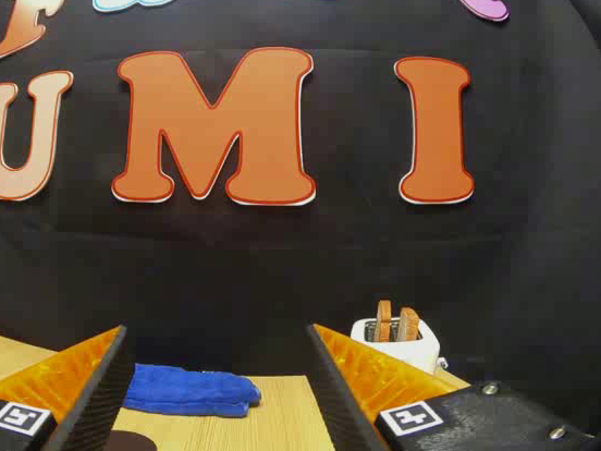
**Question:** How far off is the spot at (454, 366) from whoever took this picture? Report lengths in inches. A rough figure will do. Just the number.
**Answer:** 23

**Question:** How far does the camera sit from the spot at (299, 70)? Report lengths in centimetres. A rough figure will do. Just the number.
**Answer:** 53

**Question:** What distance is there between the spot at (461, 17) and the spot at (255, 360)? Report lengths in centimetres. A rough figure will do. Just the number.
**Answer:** 84

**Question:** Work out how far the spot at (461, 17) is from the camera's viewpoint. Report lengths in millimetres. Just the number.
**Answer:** 547

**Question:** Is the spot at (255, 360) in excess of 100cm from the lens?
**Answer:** No.

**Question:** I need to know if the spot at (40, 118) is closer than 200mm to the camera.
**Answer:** No.

